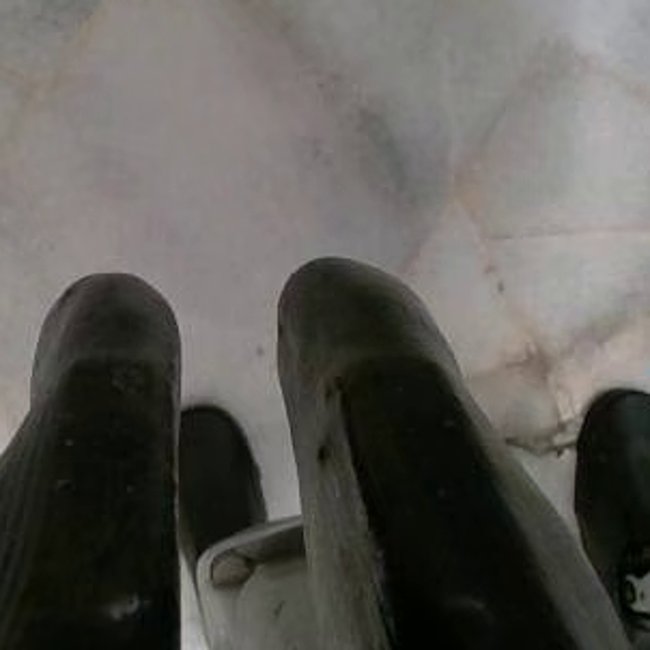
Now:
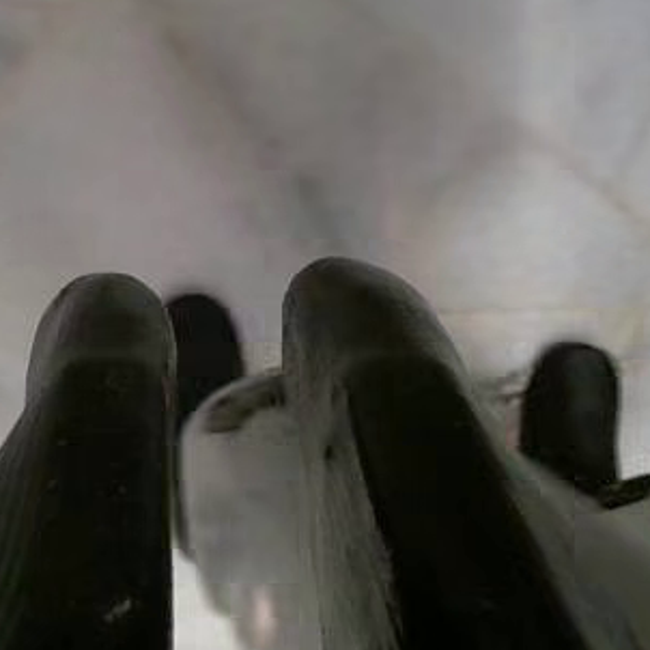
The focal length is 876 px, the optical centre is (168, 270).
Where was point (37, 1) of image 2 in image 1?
out of view
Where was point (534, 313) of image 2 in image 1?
[603, 233]
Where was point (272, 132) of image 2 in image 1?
[333, 69]
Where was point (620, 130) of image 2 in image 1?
out of view
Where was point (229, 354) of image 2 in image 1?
hidden
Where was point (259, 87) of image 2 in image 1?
[318, 27]
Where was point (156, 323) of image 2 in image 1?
on the gripper
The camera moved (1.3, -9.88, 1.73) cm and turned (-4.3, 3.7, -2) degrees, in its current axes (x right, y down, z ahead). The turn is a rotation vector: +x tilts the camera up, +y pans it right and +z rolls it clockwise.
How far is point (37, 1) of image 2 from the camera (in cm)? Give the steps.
In image 1: out of view, so can't triangulate
Depth by eye ≈ 63.3 cm
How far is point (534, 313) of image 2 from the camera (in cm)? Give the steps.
In image 1: (603, 233)
Lens distortion: small
Corrected for the turn = (603, 233) rotated by (4.3, -3.7, 2) degrees = (539, 183)
Disparity in y = 183 − 313 = -130 px
Pixels from centre = 183 − 270 = -87 px
Depth = (focal length × move down − pixels from centre × move ahead) ÷ disparity = (876 × (-9.88) − (-87) × 1.73) ÷ (-130) = (-8654.88 − (-150.51)) ÷ (-130) = -8504.37 ÷ (-130) = 65.4 cm
